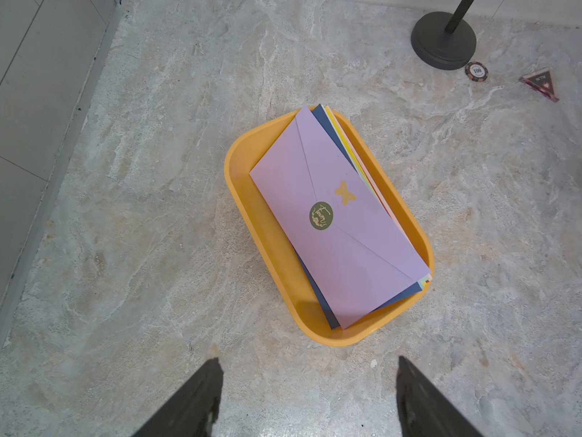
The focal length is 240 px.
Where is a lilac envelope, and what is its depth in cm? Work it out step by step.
Position in the image: (361, 260)
Opposite edges: (280, 135), (387, 300)
Size in pixels = √((387 - 280)² + (300 - 135)²) = 197 px
True size ≈ 21.0 cm
Distance from the camera = focal length · true size / size in pixels = 240 · 21.0 / 197 = 25.6 cm
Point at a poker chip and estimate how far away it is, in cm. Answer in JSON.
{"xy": [475, 70], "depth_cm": 41.9}
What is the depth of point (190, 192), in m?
0.322
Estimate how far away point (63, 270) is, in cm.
28.6
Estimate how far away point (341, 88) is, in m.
0.386
